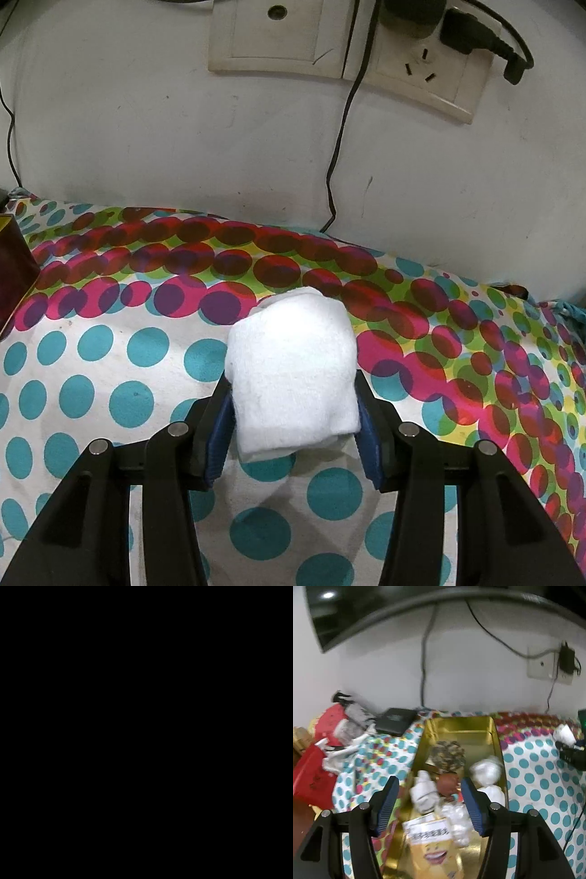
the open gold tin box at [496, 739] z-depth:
10 inches
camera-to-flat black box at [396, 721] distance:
15 inches
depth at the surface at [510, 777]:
9 inches
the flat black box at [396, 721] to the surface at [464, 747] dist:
8 inches
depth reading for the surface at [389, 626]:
10 inches
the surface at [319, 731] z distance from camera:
15 inches
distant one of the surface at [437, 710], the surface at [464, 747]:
the surface at [437, 710]
